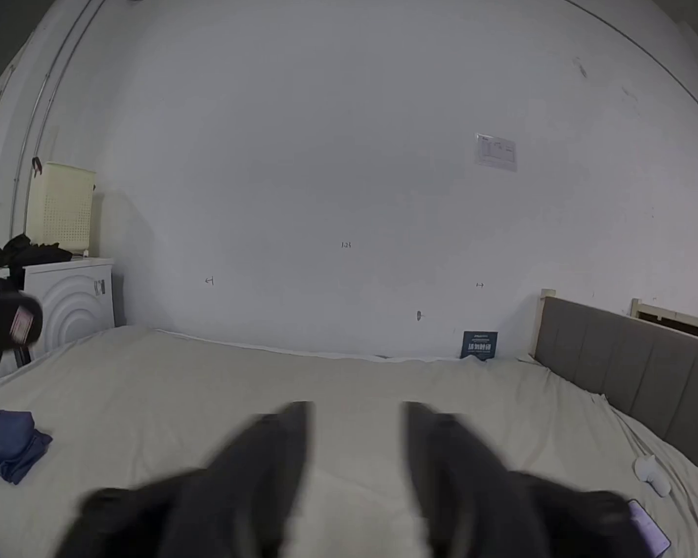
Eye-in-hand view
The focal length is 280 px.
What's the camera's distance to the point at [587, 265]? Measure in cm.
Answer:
It's 111.1 centimetres away.
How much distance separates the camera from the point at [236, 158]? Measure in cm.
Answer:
It's 118.1 centimetres away.
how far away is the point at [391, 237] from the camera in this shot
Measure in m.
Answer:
The point at [391, 237] sits about 1.170 metres away.
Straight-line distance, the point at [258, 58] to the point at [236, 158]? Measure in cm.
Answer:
60.3 centimetres or so.
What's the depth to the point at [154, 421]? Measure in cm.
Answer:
It's about 49.9 centimetres away.
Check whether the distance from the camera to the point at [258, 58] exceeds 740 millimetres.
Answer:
yes
